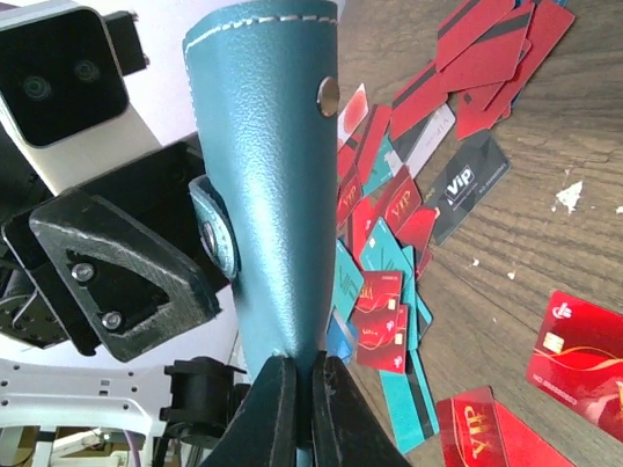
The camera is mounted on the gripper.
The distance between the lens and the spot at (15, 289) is 10.7 in.
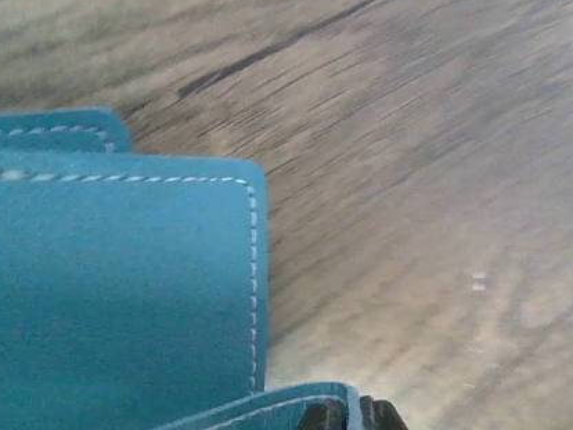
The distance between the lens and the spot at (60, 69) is 3.9 in.
